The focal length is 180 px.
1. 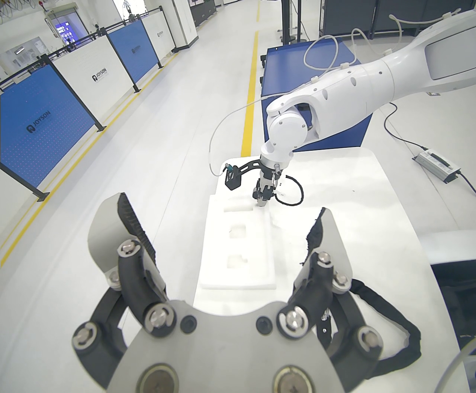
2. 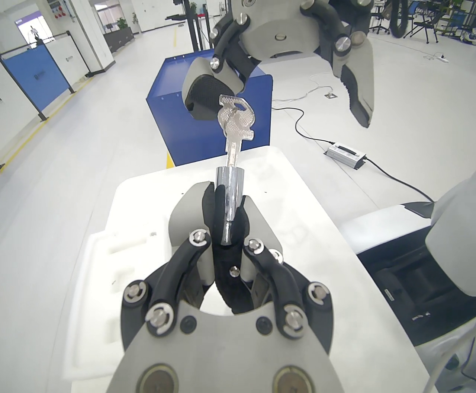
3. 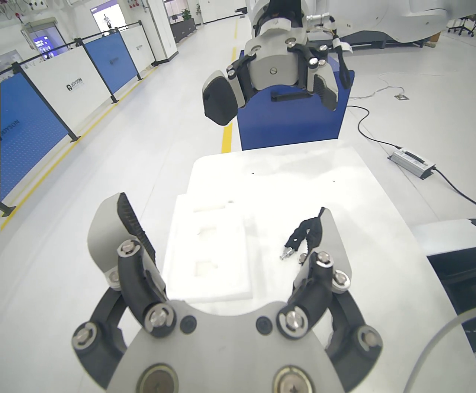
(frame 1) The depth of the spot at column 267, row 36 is 3.99 m.
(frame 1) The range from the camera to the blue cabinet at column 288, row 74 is 0.74 m.
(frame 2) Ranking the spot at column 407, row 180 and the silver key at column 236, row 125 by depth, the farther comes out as the spot at column 407, row 180.
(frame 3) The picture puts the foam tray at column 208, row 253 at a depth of 0.43 m.
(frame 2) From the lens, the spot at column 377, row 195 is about 1.18 m away.
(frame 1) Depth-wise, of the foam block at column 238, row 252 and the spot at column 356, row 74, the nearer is the spot at column 356, row 74.
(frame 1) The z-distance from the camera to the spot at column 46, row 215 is 1.87 m.
